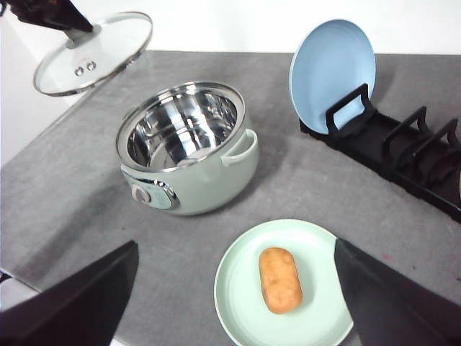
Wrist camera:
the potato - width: 1.9in.
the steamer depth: 26.1in.
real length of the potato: 3.4in.
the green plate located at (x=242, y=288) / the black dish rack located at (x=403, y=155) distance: 13.4in.
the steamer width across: 8.7in.
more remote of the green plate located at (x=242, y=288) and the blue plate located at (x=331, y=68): The blue plate.
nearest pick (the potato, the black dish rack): The potato.
